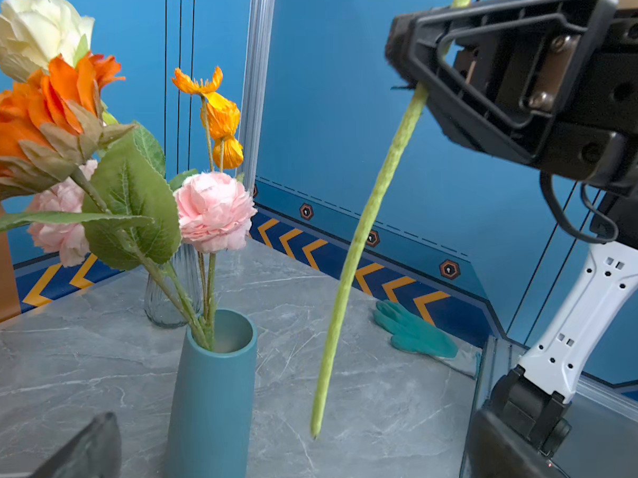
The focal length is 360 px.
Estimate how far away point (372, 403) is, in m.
0.588
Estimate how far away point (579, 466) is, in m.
0.551
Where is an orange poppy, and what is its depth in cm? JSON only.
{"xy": [20, 147], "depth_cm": 15.7}
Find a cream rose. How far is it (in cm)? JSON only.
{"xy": [38, 30], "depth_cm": 23.7}
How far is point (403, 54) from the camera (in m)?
0.137
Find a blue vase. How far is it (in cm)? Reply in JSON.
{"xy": [215, 385], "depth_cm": 33.9}
